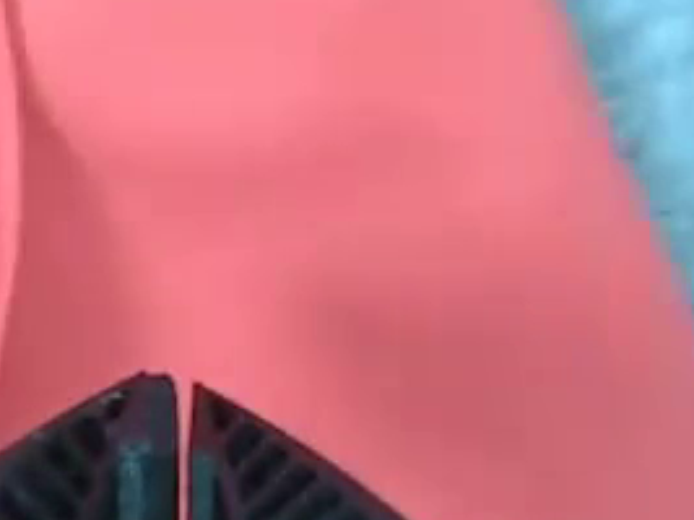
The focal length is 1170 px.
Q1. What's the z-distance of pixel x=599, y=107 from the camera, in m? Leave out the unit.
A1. 0.152

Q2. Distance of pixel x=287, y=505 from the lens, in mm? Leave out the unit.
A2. 110

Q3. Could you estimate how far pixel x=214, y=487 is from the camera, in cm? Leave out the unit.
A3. 11.6

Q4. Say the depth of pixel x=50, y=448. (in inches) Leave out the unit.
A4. 4.5

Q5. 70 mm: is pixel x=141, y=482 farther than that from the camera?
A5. Yep.

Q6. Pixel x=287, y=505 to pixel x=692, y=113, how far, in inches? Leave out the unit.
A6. 3.1

